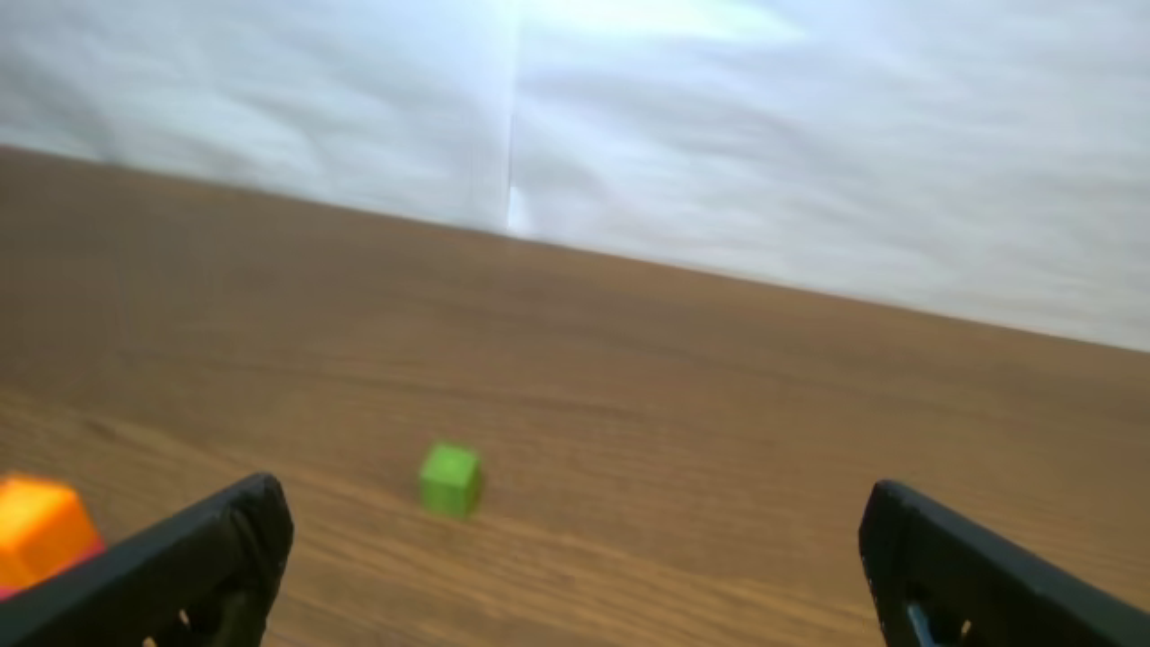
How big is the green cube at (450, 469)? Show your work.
True size ≈ 3.9 cm
Endpoints: (450, 444), (450, 514)
Apparent size = 514 - 444 = 70 px
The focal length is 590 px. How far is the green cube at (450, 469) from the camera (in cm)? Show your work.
Distance from the camera = focal length · true size / apparent size = 590 · 3.9 / 70 = 32.9 cm
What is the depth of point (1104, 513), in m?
0.389
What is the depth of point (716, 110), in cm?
56.4
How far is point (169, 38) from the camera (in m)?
0.663
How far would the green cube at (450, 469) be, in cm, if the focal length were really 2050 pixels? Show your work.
Distance from the camera = focal length · true size / apparent size = 2050 · 3.9 / 70 = 114.2 cm
